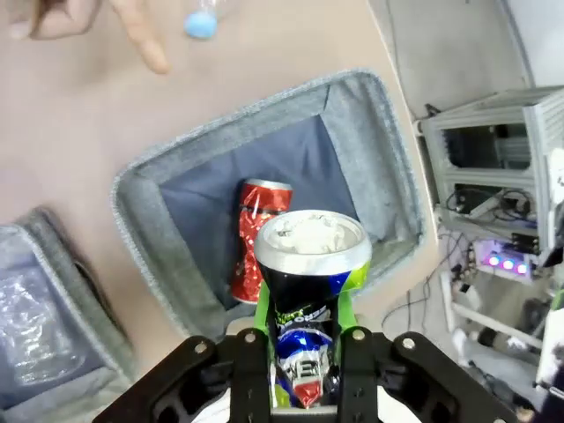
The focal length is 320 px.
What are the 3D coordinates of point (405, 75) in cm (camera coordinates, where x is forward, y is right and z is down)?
(149.9, 64.1, -75.1)

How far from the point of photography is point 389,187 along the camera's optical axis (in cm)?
38.3

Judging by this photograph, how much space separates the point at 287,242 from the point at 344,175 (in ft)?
0.913

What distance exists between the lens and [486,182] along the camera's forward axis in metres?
1.253

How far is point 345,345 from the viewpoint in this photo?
10.2 centimetres

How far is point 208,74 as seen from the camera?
317mm

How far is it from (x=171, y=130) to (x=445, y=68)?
186.2 cm

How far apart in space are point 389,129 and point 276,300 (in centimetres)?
26.5

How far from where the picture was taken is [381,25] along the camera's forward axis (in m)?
1.408

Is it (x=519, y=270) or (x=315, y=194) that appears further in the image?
(x=519, y=270)

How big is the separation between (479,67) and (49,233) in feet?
7.847

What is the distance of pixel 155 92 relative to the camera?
0.983 ft

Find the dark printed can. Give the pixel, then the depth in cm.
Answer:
(309, 264), 11.6 cm

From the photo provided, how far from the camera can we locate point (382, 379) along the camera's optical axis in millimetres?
99

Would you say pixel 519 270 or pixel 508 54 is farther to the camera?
pixel 508 54

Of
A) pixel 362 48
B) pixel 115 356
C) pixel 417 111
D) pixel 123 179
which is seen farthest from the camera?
pixel 417 111

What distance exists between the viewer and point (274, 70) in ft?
1.126

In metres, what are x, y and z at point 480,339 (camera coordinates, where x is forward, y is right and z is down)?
(1.954, 1.462, 0.914)
